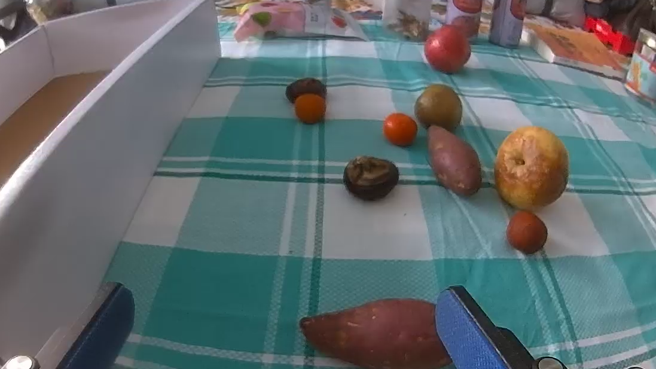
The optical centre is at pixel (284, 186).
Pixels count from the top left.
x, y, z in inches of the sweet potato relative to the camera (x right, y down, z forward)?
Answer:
[1.8, 2.9, 6.5]
